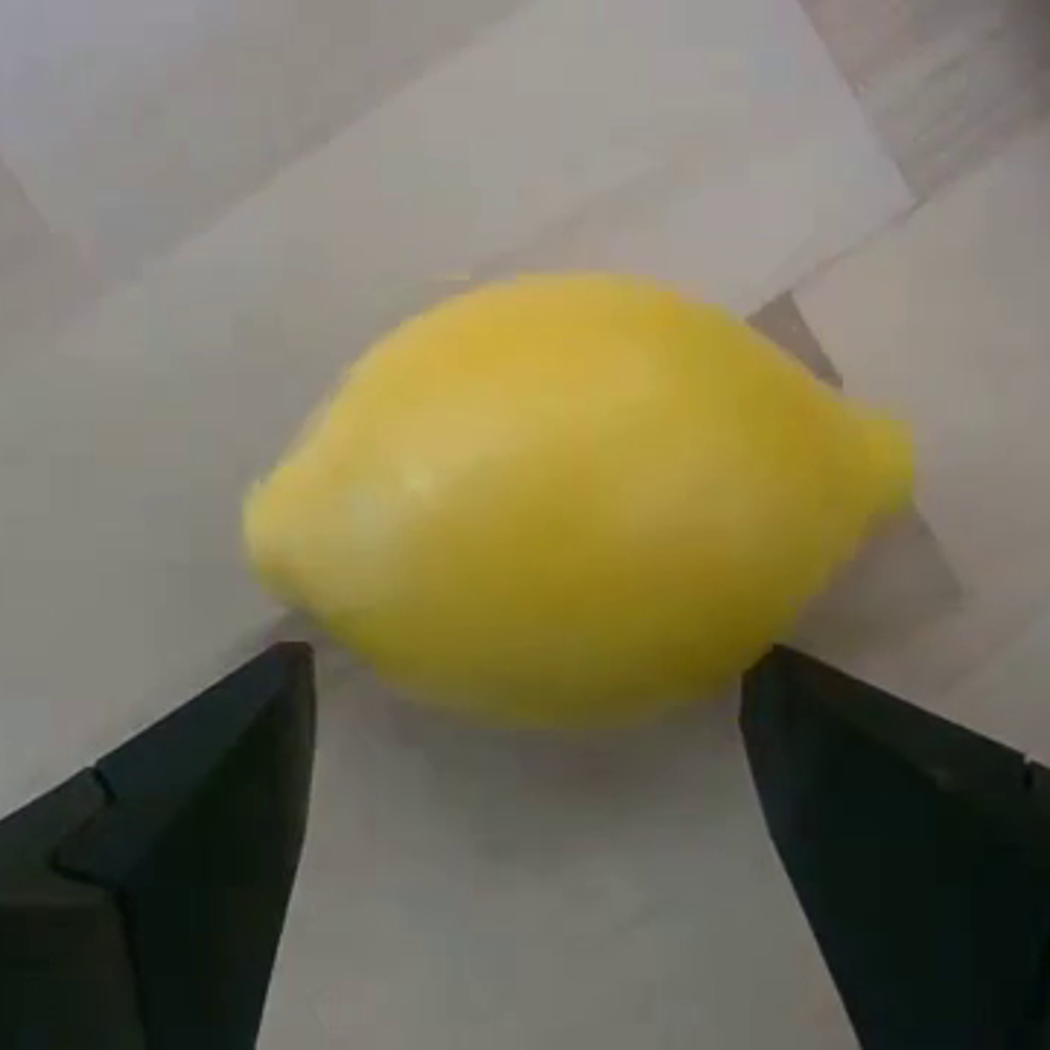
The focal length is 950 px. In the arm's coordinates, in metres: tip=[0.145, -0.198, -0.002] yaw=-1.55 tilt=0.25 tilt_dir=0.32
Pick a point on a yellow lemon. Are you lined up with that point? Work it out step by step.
Yellow lemon: pixel (576, 491)
Where the gripper would land: (558, 687)
Offset right in the picture ≈ 0.000 m
Offset up in the picture ≈ 0.024 m
Picture right, in the arm's axes = (cos(yaw), sin(yaw)) = (cos(-1.55), sin(-1.55)) = (0.021, -1.000)
Picture up, in the arm's axes = (-sin(yaw), cos(yaw)) = (1.000, 0.021)
Move = offset right · picture right + offset up · picture up = 0.000 · (0.021, -1.000) + 0.024 · (1.000, 0.021) = (0.024, 0.001) m
Goal = tip + move = (0.145, -0.198) + (0.024, 0.001) = (0.169, -0.197) m
Length of the move = √(0.024² + 0.001²) = 0.024 m
Lined up (within 0.02 m)? 0.024 ≥ 0.02, so no
